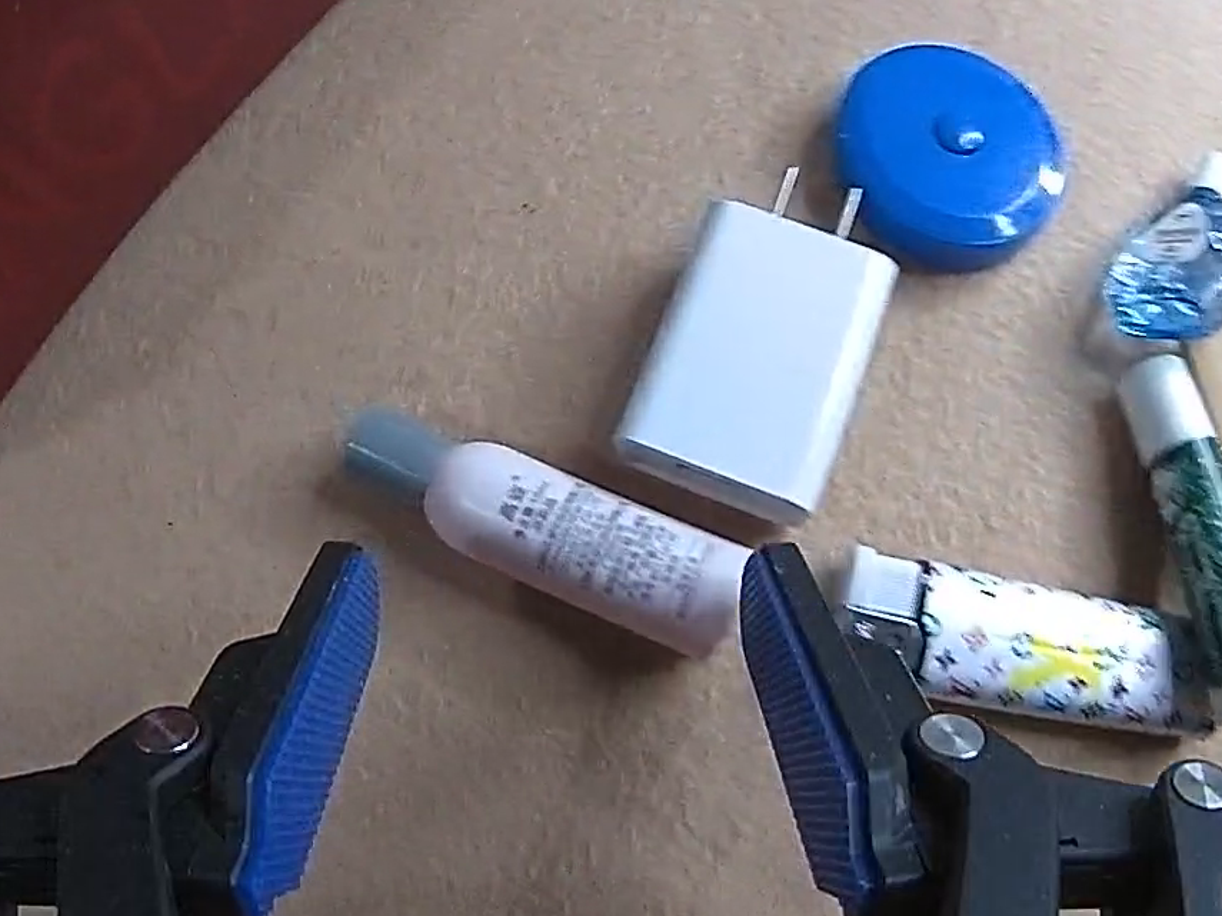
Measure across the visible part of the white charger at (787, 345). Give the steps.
Physical size ≈ 3.4 cm
Opposite edges: (673, 300), (862, 375)
Size in the image = √((862 − 673)² + (375 − 300)²) = 203 px
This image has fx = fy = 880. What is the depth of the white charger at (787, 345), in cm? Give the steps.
Depth = focal length × physical size / size in the image = 880 × 3.4 / 203 = 14.7 cm
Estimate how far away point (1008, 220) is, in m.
0.156
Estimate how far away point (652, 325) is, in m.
0.170
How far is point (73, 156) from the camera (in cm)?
16.6
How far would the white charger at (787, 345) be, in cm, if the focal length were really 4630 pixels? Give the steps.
Depth = focal length × physical size / size in the image = 4630 × 3.4 / 203 = 77.5 cm
